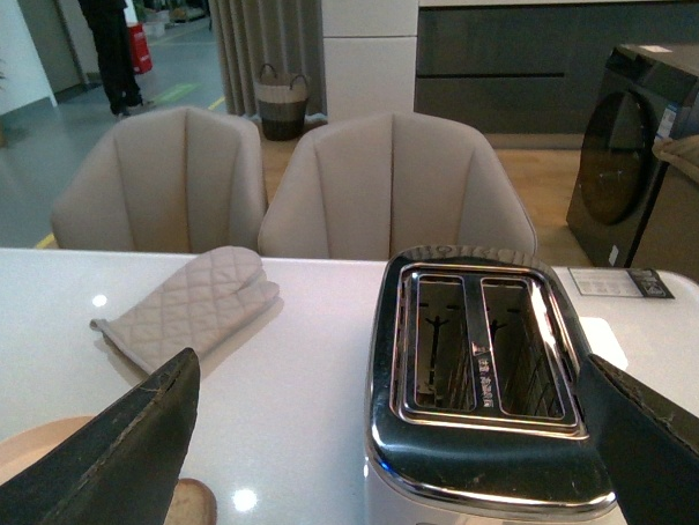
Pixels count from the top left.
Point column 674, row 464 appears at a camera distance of 73 mm.
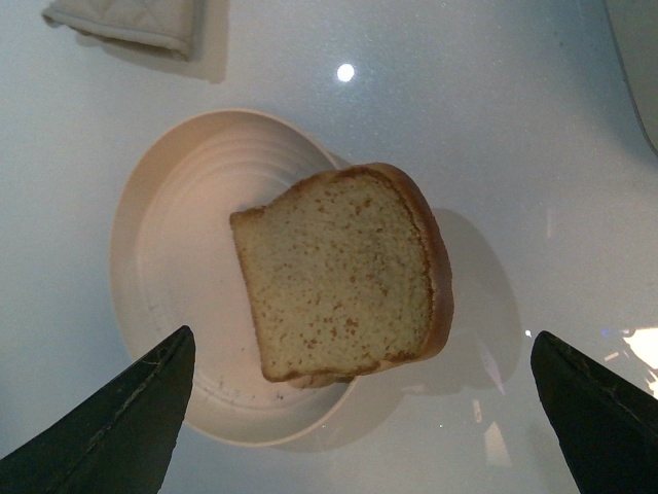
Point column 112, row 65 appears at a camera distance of 358 mm.
